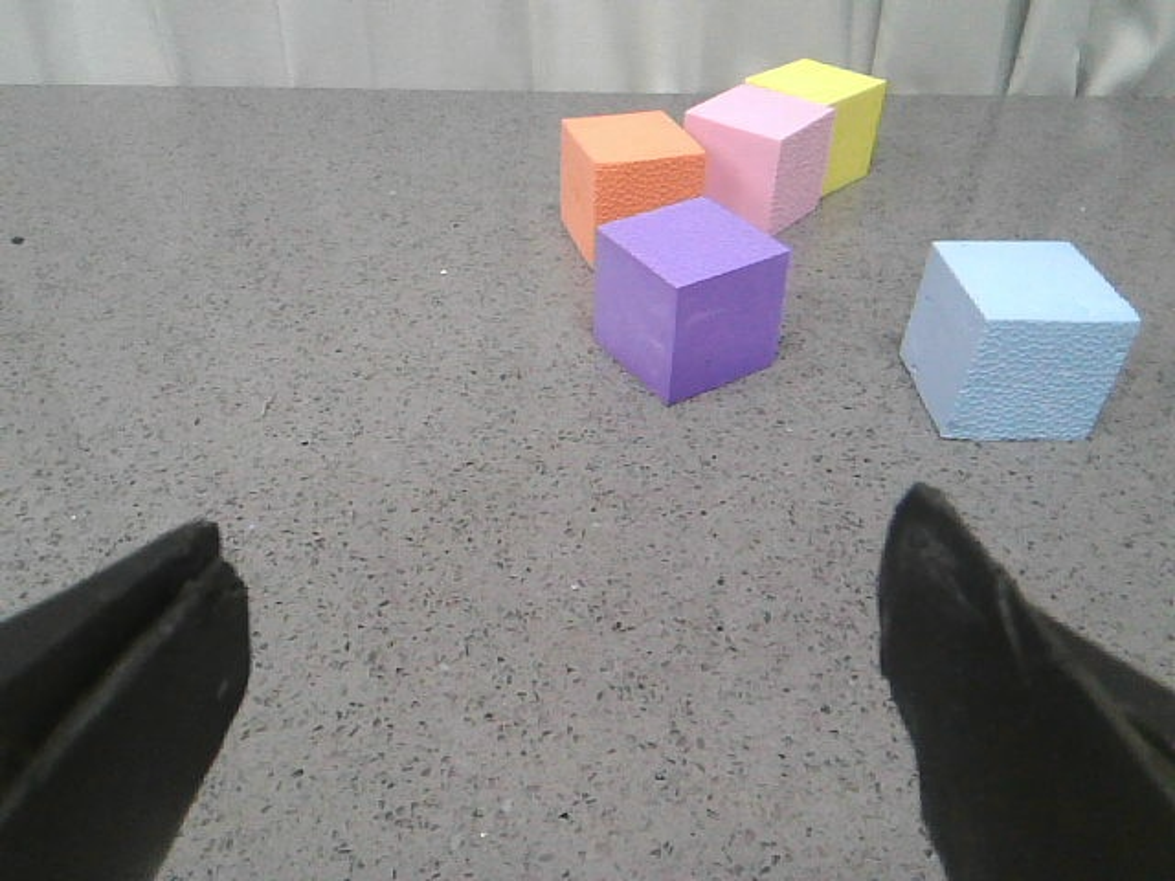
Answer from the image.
Input: The purple cube at [691, 279] — how wide is it in reality? Reply in plain English.
Output: A gripper closing on the purple cube at [691, 279] needs an opening of about 3.2 inches.
